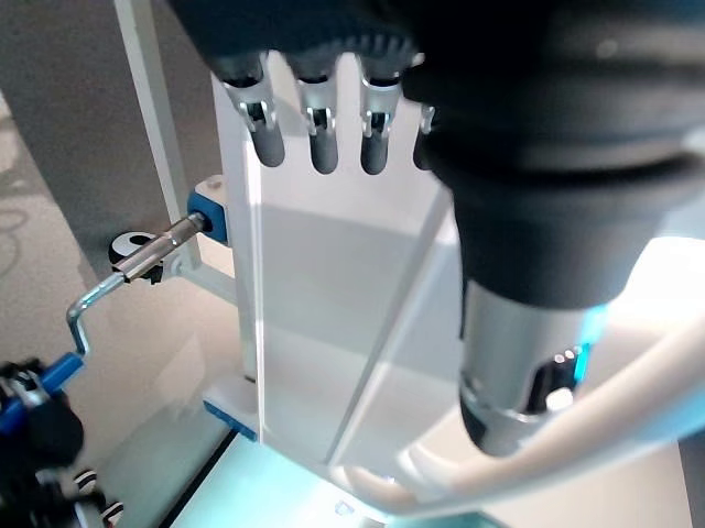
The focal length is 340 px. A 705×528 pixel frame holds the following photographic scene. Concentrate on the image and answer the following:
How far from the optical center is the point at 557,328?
69mm

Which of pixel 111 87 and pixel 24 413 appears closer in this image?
pixel 24 413

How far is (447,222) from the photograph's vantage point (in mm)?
170

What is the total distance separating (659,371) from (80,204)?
0.739 metres

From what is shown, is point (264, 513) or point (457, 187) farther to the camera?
point (264, 513)

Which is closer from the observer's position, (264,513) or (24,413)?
(24,413)

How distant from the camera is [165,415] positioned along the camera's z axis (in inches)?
41.08

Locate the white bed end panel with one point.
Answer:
[331, 331]

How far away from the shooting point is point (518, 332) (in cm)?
7.2

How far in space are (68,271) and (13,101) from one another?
271 mm

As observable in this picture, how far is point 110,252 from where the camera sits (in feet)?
2.063

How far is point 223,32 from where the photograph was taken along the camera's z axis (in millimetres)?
71

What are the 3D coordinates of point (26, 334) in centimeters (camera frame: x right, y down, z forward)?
(-55.8, 8.8, 57.4)

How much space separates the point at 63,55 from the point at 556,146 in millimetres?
652

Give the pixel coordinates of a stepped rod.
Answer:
(106, 289)

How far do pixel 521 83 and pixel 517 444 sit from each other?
3.77 inches

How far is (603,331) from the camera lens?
19.2cm

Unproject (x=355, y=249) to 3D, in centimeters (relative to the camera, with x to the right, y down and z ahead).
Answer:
(-0.3, -2.0, 20.7)

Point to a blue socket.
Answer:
(208,212)

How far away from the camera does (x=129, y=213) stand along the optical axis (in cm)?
64.0
